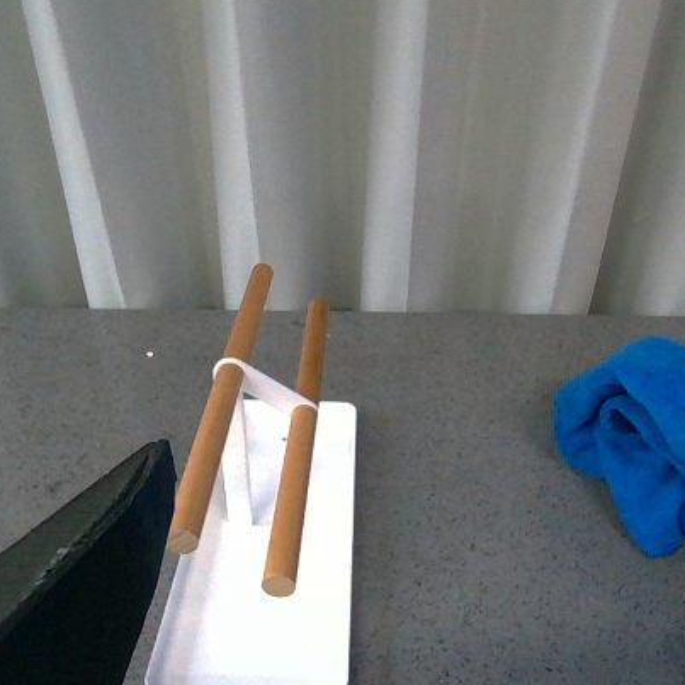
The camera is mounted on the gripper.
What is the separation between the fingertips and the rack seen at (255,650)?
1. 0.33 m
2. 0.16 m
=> 1
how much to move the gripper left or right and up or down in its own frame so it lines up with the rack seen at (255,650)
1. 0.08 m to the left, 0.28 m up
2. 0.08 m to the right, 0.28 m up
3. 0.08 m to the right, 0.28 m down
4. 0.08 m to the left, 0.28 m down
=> 4
